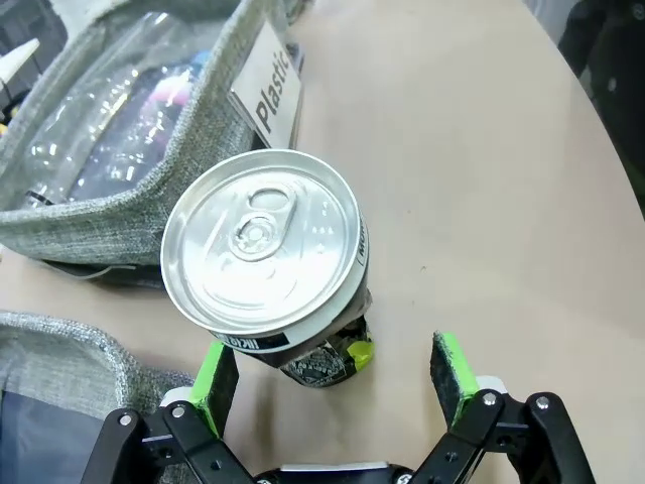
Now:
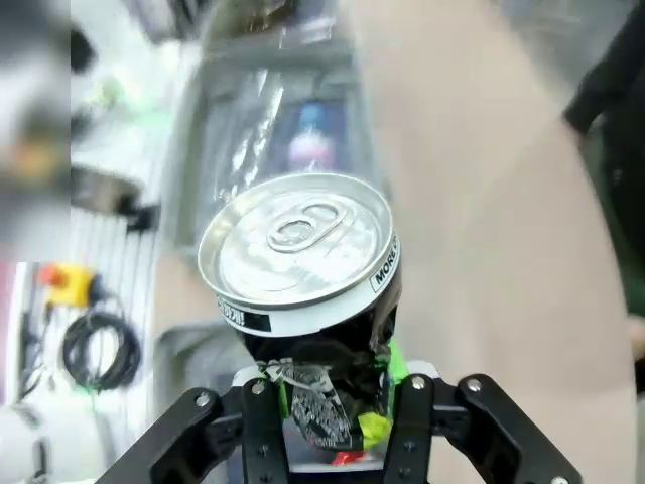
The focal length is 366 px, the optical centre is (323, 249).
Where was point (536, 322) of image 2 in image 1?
hidden
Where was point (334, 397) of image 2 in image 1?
moved
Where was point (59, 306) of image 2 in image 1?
out of view
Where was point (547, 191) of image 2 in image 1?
[565, 186]
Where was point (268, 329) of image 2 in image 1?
on the gripper
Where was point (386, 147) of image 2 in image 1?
[306, 110]
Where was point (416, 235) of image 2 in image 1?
hidden
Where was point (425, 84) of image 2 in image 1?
[392, 43]
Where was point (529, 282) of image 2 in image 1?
[517, 343]
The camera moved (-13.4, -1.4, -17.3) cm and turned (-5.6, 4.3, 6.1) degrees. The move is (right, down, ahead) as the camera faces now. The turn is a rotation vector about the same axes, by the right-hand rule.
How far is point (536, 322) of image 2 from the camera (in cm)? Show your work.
In image 1: hidden, so can't triangulate
Depth ≈ 35.7 cm
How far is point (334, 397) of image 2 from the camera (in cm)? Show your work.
In image 1: it moved, so can't triangulate
Depth ≈ 12.4 cm
